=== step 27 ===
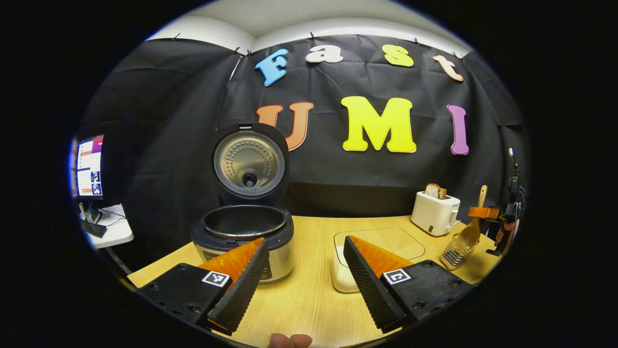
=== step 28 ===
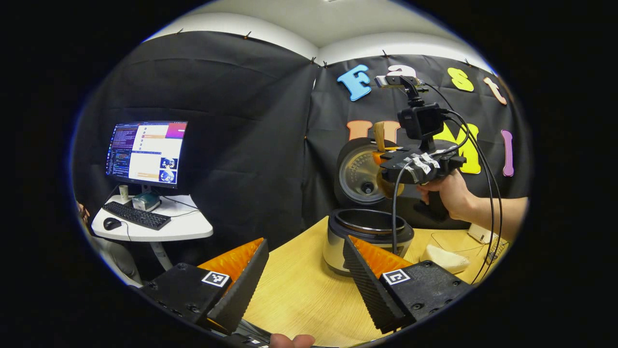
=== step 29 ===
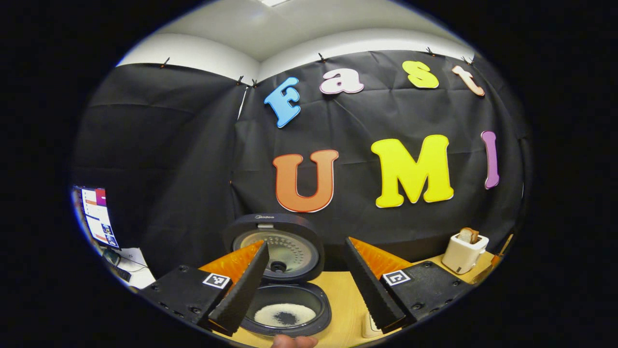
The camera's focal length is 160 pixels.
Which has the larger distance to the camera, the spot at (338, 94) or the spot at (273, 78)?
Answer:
The spot at (273, 78)
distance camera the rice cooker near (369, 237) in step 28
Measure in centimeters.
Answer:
26.7 centimetres
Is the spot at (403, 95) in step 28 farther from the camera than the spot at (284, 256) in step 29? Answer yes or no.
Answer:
Yes
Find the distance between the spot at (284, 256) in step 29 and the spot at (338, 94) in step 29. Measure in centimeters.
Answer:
76.2 centimetres
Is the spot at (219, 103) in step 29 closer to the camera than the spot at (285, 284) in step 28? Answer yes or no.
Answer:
No
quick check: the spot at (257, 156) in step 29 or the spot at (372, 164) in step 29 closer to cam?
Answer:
The spot at (372, 164) in step 29
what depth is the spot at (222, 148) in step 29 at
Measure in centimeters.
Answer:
77.2 centimetres
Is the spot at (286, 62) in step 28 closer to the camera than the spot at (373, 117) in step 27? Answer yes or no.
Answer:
No
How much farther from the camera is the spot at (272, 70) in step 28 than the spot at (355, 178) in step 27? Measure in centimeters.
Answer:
11.9 centimetres
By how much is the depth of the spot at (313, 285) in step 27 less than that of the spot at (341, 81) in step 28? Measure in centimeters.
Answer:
66.2 centimetres
